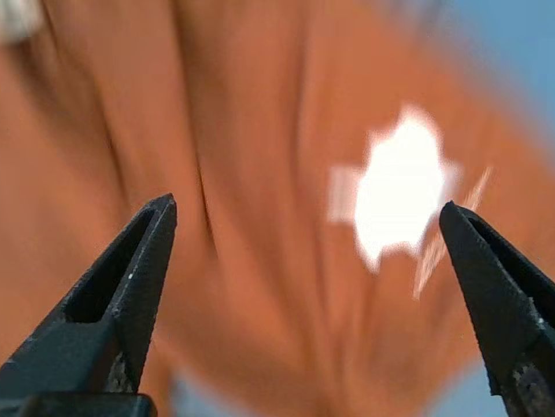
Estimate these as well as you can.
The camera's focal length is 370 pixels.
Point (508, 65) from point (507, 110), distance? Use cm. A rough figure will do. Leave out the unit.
2
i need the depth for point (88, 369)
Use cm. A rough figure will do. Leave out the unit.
7
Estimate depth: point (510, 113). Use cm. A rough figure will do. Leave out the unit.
19
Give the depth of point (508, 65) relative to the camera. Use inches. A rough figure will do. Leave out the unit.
7
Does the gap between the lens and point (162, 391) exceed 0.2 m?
yes
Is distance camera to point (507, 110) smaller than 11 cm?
no
